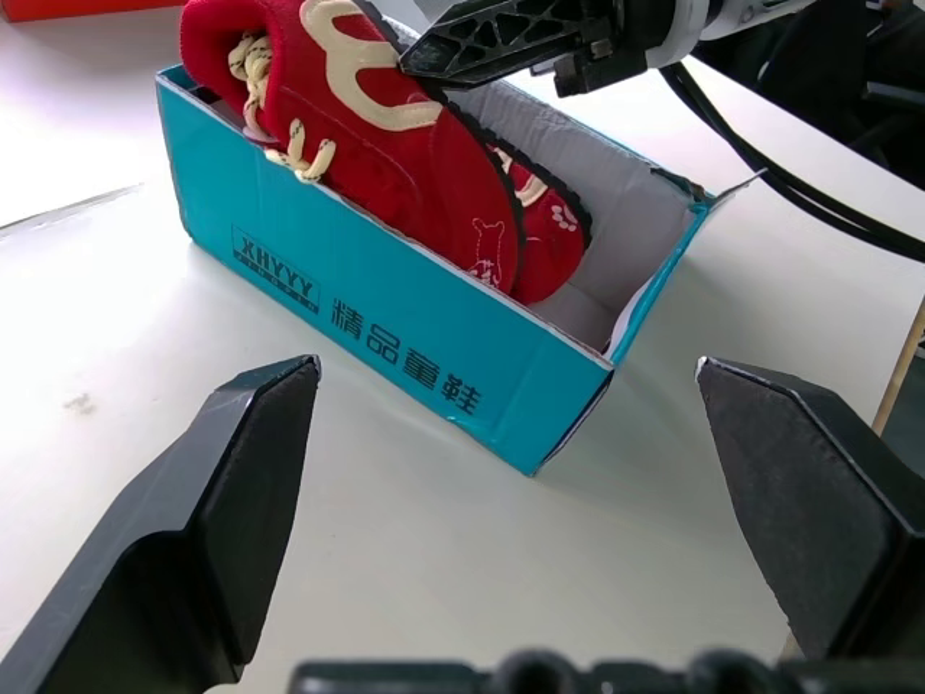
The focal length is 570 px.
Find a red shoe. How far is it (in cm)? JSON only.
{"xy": [310, 73], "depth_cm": 19.3}
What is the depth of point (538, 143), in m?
0.280
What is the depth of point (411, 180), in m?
0.201
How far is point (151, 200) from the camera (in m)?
0.287
